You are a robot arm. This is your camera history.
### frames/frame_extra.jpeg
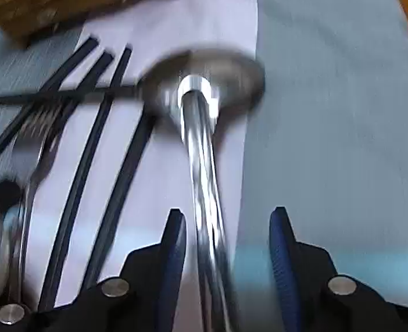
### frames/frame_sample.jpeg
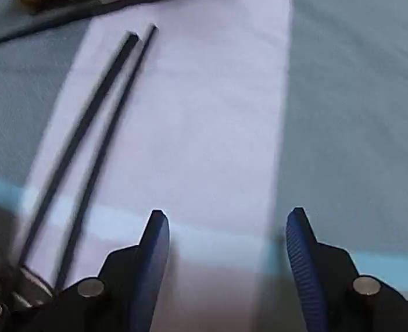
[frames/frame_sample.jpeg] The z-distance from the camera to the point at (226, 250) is 15 cm.
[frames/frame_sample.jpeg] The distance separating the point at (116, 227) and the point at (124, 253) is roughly 7 cm.
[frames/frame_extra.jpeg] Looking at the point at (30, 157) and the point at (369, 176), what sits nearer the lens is the point at (369, 176).
